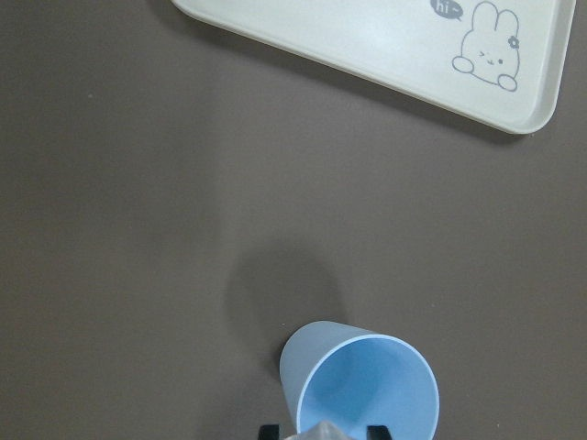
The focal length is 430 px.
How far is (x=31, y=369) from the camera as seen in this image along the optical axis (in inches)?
9.82

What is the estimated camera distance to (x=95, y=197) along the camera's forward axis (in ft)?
0.850

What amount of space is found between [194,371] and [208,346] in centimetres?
1.7

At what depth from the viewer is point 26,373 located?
0.249m

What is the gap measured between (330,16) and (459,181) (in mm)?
150

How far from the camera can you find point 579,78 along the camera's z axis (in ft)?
1.137

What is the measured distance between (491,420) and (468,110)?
234 millimetres

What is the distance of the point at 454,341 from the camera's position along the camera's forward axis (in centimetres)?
31.6

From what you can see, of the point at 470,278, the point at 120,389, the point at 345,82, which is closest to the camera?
the point at 120,389

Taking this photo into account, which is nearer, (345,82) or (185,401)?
(185,401)

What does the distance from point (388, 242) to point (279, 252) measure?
0.262 feet

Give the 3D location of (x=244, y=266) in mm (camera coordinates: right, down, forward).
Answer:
(-33, 29, 280)

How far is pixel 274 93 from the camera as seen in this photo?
0.939 feet

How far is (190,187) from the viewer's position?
0.272 metres

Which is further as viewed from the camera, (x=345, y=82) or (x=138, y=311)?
(x=345, y=82)

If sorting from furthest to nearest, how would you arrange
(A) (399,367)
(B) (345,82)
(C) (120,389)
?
1. (B) (345,82)
2. (C) (120,389)
3. (A) (399,367)

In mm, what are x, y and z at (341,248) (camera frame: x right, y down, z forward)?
(33, 18, 296)

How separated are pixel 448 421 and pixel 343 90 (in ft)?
0.829

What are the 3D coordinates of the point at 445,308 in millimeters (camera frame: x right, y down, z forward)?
(112, 63, 315)

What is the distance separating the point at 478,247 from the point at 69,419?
0.980 feet

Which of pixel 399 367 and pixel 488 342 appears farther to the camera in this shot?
pixel 488 342

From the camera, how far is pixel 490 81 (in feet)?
1.064

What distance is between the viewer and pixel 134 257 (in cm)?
26.4
